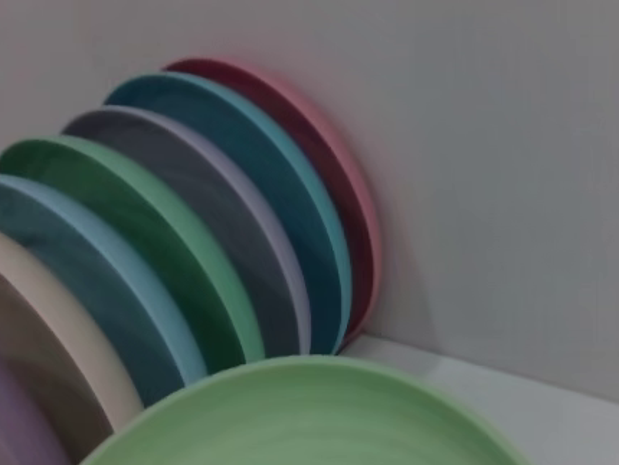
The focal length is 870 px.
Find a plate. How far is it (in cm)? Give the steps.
Pixel: (84, 170)
Opposite edges: (39, 139), (263, 349)
Apparent span = √((263 - 39)² + (349 - 139)²) = 307 px
True span ≈ 14.0 cm
Distance from the camera = focal length × true span / apparent span = 870 × 14.0 / 307 = 39.7 cm
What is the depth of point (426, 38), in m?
0.408
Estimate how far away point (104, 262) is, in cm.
35.6
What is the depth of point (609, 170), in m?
0.394
